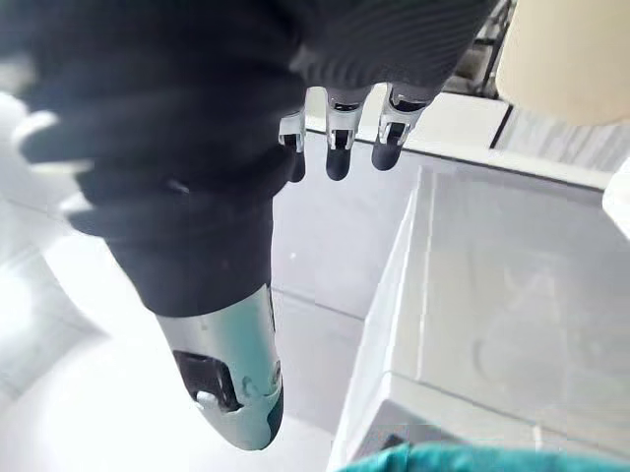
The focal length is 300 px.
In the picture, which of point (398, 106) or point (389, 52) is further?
point (398, 106)

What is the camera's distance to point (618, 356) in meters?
0.351

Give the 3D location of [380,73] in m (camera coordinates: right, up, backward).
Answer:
(0.018, 0.042, -0.072)

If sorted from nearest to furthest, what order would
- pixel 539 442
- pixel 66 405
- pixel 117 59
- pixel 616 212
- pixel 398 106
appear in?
pixel 117 59 < pixel 398 106 < pixel 539 442 < pixel 616 212 < pixel 66 405

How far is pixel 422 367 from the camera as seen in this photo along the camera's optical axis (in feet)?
1.114

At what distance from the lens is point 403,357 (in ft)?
1.151

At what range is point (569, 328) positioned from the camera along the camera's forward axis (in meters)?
0.383

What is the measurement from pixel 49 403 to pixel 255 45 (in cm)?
229.8

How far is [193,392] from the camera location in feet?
0.227

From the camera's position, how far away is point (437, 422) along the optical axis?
0.962 ft

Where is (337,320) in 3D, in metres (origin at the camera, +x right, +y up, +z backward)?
(0.114, -0.278, -1.121)

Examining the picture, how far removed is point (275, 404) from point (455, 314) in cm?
39.0

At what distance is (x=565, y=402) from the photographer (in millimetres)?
308

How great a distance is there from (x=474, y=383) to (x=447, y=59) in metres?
0.355

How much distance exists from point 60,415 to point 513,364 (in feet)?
7.012

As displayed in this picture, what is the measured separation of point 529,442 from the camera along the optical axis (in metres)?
0.278

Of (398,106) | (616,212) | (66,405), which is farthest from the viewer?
(66,405)

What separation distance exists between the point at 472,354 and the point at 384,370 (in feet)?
0.356

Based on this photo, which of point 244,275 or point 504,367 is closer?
point 244,275

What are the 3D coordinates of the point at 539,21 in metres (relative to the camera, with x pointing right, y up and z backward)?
(0.342, 0.332, -0.424)

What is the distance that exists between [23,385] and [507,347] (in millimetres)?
2363

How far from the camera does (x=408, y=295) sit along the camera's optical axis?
43.0cm
